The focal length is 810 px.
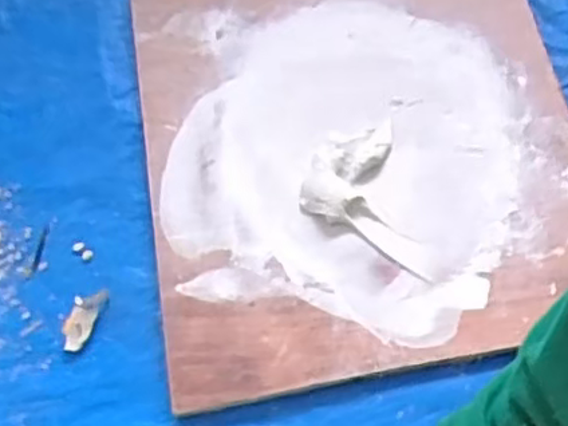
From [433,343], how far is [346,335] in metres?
0.079

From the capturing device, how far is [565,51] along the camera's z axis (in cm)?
86.9

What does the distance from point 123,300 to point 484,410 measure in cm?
46.1

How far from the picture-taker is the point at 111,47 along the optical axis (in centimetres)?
93.6

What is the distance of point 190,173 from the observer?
0.829m

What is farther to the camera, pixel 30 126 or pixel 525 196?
pixel 30 126

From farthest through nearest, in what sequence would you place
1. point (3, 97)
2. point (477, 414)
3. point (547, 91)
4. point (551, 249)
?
point (3, 97) > point (547, 91) > point (551, 249) > point (477, 414)

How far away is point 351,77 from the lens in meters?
0.866

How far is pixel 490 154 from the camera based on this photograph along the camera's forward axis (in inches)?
31.68

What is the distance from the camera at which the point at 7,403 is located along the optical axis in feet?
2.411

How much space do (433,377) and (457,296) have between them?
7.8 centimetres

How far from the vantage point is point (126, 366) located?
74.9 cm

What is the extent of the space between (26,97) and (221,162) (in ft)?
0.782

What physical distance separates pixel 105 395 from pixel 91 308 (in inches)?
3.38

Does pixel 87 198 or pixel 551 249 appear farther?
pixel 87 198

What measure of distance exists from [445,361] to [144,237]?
31.4 cm

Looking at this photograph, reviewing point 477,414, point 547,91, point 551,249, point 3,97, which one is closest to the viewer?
point 477,414

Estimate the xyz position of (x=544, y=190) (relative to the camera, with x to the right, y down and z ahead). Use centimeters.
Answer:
(25.6, -2.2, 77.5)

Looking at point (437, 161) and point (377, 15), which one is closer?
point (437, 161)

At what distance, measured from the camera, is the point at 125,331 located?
0.767 meters

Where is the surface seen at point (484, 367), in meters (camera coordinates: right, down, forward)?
(0.178, 0.138, 0.702)

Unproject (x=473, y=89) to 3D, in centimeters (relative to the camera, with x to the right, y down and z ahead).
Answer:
(19.9, -13.0, 84.2)

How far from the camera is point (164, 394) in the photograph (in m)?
0.730
